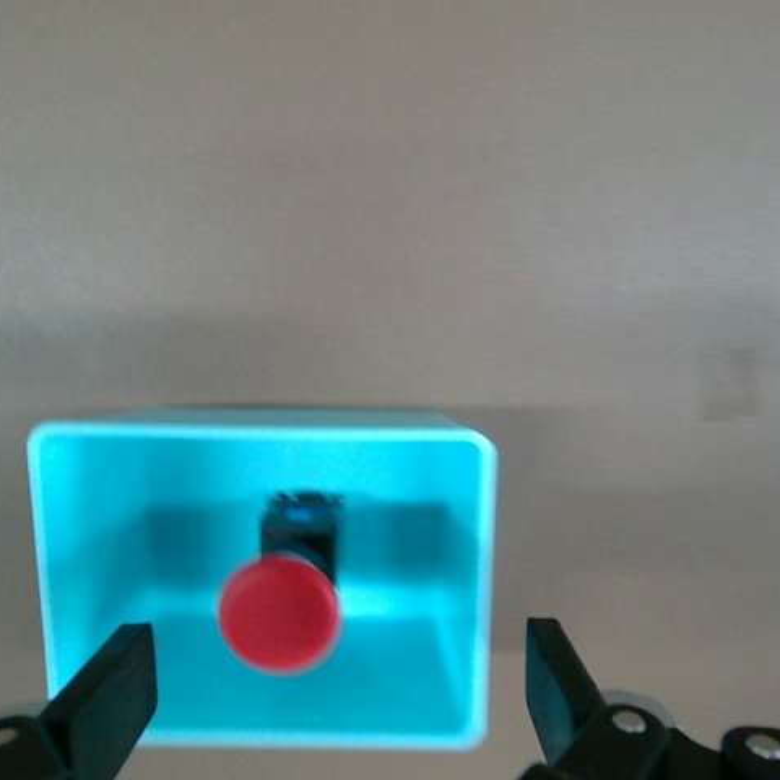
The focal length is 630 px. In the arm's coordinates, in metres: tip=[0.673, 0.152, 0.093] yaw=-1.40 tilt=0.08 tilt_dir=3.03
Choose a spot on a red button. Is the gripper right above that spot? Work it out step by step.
Red button: at (280, 611)
Going straight down, the gripper lands at: (364, 504)
Gap right in the picture ≈ -0.022 m
Gap up in the picture ≈ -0.007 m
Picture right, in the arm's axes = (cos(yaw), sin(yaw)) = (cos(-1.40), sin(-1.40)) = (0.170, -0.985)
Picture up, in the arm's axes = (-sin(yaw), cos(yaw)) = (0.985, 0.170)
Move = gap right × picture right + gap up × picture up = -0.022 × (0.170, -0.985) + (-0.007) × (0.985, 0.170) = (-0.011, 0.020) m
Target = tip + move = (0.673, 0.152) + (-0.011, 0.020) = (0.662, 0.172) m
Distance to move = √((-0.011)² + 0.020²) = 0.023 m
Lined up (within 0.02 m)? 0.023 ≥ 0.02, so no
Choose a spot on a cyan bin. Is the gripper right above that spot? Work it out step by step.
Cyan bin: at (70, 537)
Going straight down, the gripper lands at: (364, 504)
Gap right in the picture ≈ -0.095 m
Gap up in the picture ≈ 0.009 m (measured in the arm's xy plane; from this camera angle, the point appears below the landing spot)
Picture right, in the arm's axes = (cos(yaw), sin(yaw)) = (cos(-1.40), sin(-1.40)) = (0.170, -0.985)
Picture up, in the arm's axes = (-sin(yaw), cos(yaw)) = (0.985, 0.170)
Move = gap right × picture right + gap up × picture up = -0.095 × (0.170, -0.985) + 0.009 × (0.985, 0.170) = (-0.007, 0.095) m
Target = tip + move = (0.673, 0.152) + (-0.007, 0.095) = (0.666, 0.247) m
Distance to move = √((-0.007)² + 0.095²) = 0.095 m
Lined up (within 0.02 m)? 0.095 ≥ 0.02, so no
